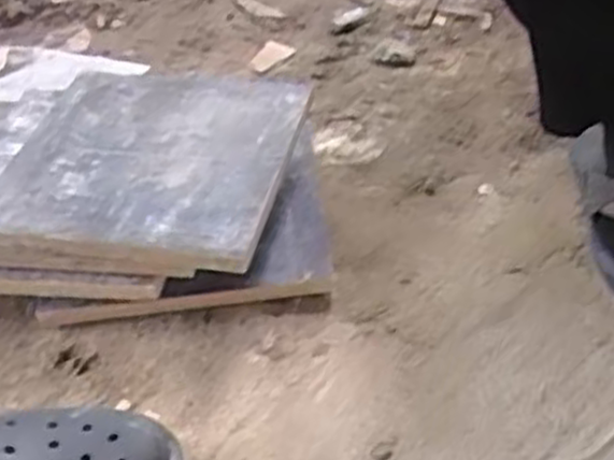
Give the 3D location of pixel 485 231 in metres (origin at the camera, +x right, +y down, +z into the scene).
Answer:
(0.171, 0.002, 0.814)

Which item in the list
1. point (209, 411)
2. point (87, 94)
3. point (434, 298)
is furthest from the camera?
point (87, 94)

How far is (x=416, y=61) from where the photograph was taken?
1.082m

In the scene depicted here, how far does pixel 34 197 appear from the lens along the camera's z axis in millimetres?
731

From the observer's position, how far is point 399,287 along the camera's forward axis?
75.4 centimetres

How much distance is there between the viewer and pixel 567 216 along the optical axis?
82.4cm

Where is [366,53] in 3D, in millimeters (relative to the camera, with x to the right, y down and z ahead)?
(78, -233, 1118)

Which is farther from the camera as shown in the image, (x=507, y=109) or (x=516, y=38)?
(x=516, y=38)

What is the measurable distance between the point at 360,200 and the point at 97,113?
0.270m

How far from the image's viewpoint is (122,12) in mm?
1175

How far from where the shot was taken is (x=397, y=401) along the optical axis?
660 mm

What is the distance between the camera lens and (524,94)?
1.044 m

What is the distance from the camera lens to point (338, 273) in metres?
0.764

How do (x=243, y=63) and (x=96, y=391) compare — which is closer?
(x=96, y=391)

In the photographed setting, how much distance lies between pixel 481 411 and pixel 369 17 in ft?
2.226

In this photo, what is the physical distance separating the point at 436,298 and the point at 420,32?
1.719 ft

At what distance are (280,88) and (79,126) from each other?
0.644ft

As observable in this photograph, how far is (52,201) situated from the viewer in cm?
72.6

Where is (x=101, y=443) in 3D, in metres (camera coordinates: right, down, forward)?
(-0.136, 0.141, 0.564)

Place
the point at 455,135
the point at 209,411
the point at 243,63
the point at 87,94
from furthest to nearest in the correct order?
the point at 243,63
the point at 455,135
the point at 87,94
the point at 209,411

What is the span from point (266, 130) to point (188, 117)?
7.7 cm

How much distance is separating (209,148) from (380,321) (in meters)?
0.221

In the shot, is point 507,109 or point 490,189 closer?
point 490,189
